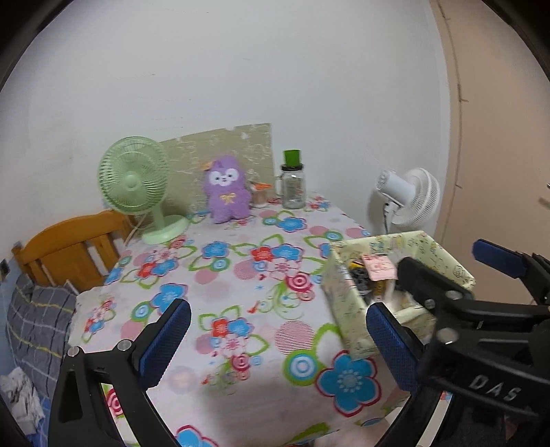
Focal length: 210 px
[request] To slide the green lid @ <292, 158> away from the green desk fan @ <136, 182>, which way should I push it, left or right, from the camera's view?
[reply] Right
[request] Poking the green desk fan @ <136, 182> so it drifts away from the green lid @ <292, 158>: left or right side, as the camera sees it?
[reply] Right
